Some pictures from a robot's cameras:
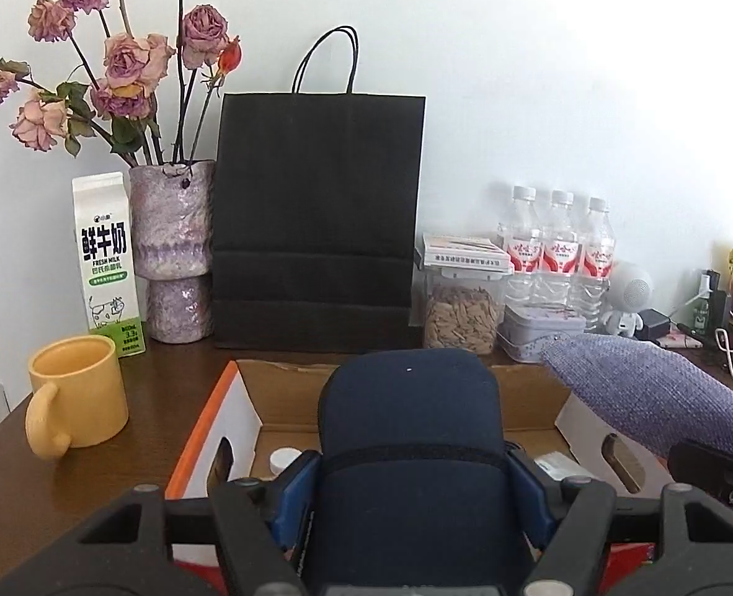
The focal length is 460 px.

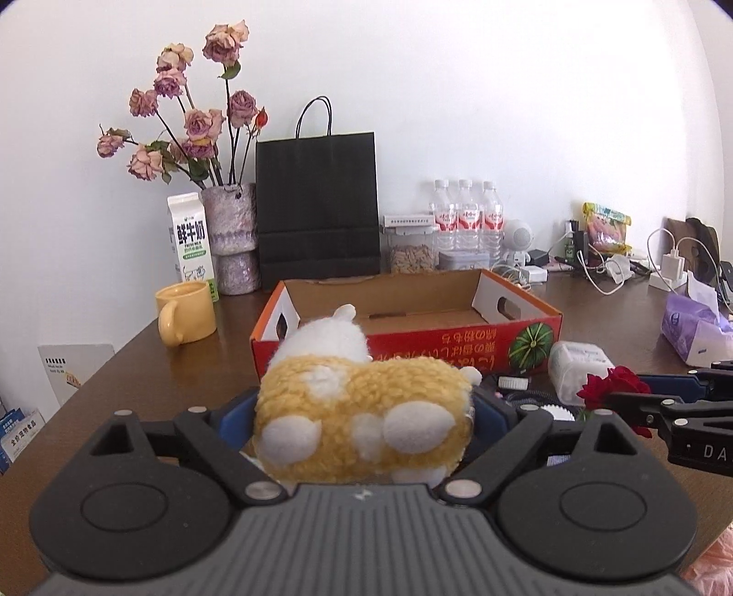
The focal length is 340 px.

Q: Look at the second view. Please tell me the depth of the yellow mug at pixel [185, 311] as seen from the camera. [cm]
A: 47.0 centimeters
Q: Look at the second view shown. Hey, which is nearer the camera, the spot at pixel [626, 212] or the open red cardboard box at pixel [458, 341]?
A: the open red cardboard box at pixel [458, 341]
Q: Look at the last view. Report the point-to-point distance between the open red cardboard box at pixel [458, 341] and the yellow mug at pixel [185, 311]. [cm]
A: 39.2 centimeters
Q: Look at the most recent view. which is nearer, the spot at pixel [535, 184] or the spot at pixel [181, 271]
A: the spot at pixel [181, 271]
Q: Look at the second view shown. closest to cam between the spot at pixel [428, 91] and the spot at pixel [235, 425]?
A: the spot at pixel [235, 425]
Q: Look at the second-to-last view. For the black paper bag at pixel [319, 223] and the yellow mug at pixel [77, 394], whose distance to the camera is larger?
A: the black paper bag
